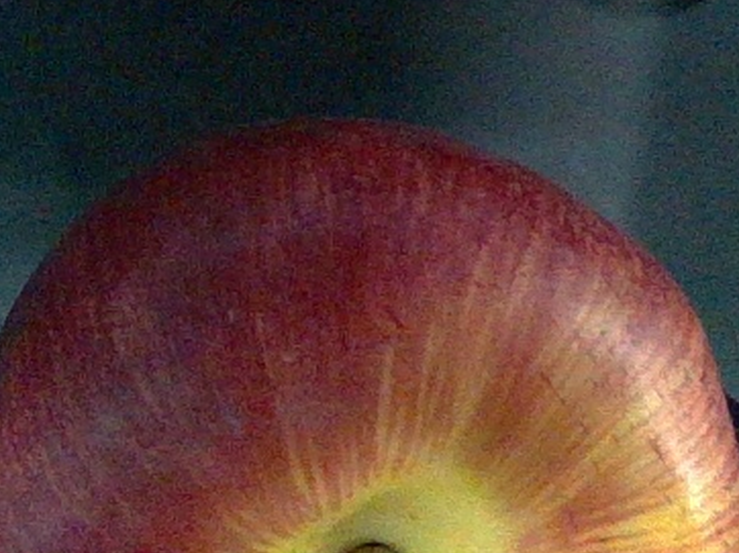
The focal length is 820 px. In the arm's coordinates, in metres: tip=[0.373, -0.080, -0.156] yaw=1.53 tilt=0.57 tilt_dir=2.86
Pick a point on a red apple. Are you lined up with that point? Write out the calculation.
Red apple: at (319, 347)
Spot straight below the gripper: (321, 375)
Offset right in the image ≈ -0.009 m
Offset up in the image ≈ 0.010 m
Image right, in the arm's axes = (cos(yaw), sin(yaw)) = (cos(1.53), sin(1.53)) = (0.041, 0.999)
Image up, in the arm's axes = (-sin(yaw), cos(yaw)) = (-0.999, 0.041)
Move = offset right × image right + offset up × image up = -0.009 × (0.041, 0.999) + 0.010 × (-0.999, 0.041) = (-0.010, -0.009) m
New position = tip + move = (0.373, -0.080) + (-0.010, -0.009) = (0.363, -0.089) m
Length of the move = √((-0.010)² + (-0.009)²) = 0.013 m
Lined up (within 0.02 m)? 0.013 < 0.02, so yes
